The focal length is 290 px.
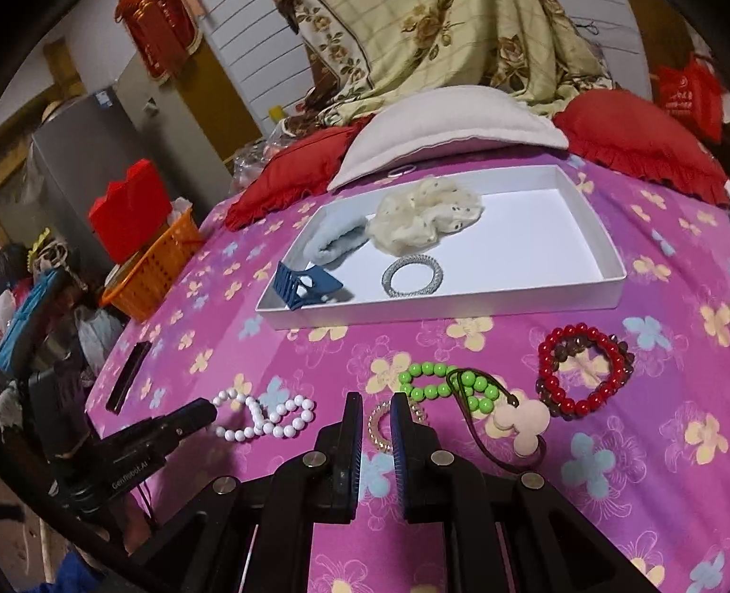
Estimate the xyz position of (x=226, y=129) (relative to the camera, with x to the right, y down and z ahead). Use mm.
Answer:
(-702, -877, 1204)

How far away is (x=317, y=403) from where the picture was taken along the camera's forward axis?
217 millimetres

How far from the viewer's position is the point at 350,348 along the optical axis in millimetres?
244

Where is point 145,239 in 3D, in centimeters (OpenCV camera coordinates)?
(-49.7, -14.6, 51.9)

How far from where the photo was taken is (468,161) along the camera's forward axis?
0.431 meters

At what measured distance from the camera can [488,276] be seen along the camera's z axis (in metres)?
0.238

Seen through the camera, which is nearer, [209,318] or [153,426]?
[153,426]

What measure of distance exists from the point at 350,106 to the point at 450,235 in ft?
2.556

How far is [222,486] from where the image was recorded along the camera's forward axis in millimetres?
57

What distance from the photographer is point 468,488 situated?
0.056 metres

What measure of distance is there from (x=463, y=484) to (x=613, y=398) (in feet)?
0.485

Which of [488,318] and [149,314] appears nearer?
[488,318]

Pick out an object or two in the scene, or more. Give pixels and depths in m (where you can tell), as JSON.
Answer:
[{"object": "pale blue fuzzy band", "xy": [334, 243]}, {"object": "orange basket", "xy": [154, 271], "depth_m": 0.535}, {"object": "red bead bracelet", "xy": [581, 371]}, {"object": "cream scrunchie", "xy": [424, 214], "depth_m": 0.289}, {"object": "black bar", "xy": [128, 376], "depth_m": 0.389}, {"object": "silver mesh bangle", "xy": [413, 276]}]

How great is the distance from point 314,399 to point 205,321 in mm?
271

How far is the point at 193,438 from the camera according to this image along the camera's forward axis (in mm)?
239

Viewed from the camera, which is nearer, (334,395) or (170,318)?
(334,395)

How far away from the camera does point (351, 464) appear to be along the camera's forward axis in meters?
0.071

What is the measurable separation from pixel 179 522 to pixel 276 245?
1.502ft
